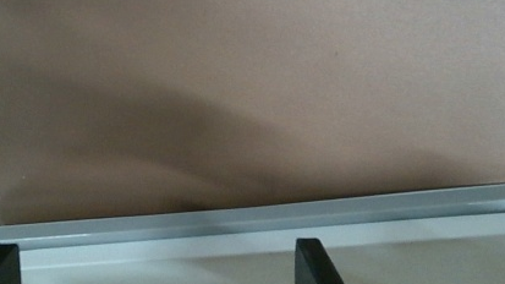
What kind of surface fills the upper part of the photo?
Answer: A plain, flat brown surface
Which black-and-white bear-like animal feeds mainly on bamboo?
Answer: The giant panda
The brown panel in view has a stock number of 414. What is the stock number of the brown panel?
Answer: 414
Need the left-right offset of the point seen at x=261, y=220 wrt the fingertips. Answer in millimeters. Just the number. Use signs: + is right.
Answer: 41
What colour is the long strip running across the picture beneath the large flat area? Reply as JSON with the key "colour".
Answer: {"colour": "grey"}
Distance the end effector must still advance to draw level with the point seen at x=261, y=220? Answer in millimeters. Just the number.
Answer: 42
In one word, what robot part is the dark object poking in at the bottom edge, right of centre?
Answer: Gripper
